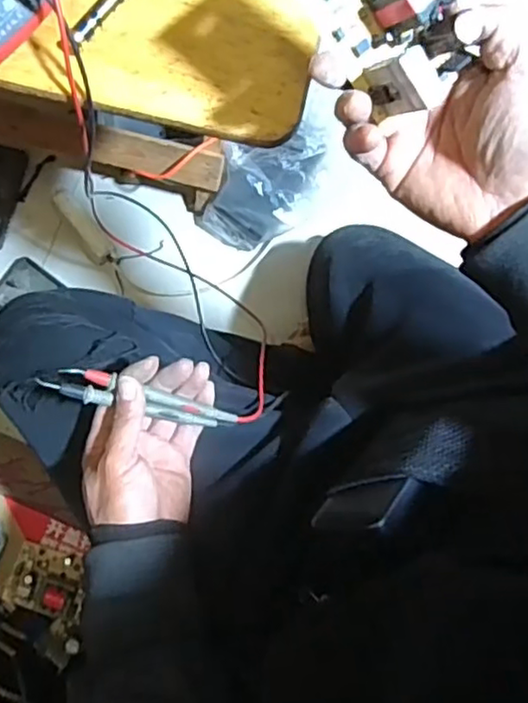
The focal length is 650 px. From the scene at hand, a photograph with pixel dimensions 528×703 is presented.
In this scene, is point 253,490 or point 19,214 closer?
point 253,490

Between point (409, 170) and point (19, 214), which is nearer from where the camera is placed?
point (409, 170)

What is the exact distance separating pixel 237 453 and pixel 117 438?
4.48 inches

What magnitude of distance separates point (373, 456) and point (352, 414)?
78 millimetres

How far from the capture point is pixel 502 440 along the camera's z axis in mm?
428

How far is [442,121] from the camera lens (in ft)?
1.207

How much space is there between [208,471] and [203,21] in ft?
1.137

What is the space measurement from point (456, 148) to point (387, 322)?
31.6cm

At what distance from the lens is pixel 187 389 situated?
1.714 ft

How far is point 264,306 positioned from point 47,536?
45.9 centimetres

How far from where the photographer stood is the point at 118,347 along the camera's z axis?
562 mm

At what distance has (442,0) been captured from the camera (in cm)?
31.6

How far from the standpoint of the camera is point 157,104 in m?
0.417

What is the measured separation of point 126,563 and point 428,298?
1.198 feet

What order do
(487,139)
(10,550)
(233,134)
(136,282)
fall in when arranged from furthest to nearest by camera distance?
(136,282)
(10,550)
(233,134)
(487,139)

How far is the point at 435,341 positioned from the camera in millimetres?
625

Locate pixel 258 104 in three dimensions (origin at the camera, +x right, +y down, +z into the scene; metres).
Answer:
(-0.004, -0.166, 0.422)

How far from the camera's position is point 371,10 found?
0.331 m

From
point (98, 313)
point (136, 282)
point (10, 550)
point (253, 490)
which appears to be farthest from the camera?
point (136, 282)

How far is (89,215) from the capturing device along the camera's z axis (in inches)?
35.96

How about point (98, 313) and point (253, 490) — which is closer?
point (253, 490)

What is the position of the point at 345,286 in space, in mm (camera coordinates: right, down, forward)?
(87, -74, 722)

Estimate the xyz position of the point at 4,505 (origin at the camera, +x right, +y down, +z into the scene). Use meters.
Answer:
(-0.262, 0.152, 0.659)
